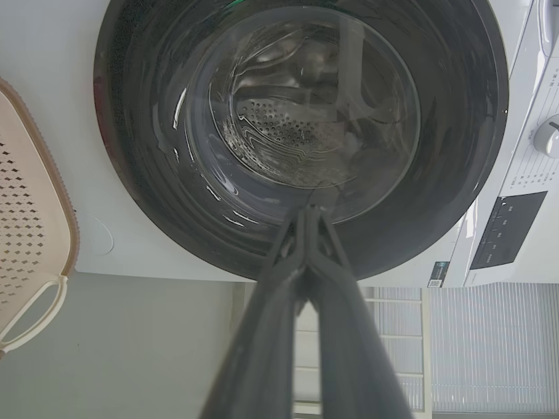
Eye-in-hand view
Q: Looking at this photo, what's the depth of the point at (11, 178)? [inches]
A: 18.4 in
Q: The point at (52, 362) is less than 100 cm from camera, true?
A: Yep
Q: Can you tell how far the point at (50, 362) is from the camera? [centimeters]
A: 65.8 cm
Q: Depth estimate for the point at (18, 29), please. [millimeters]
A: 405 mm
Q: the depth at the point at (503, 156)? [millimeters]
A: 419 mm
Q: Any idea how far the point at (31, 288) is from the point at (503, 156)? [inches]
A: 26.3 in
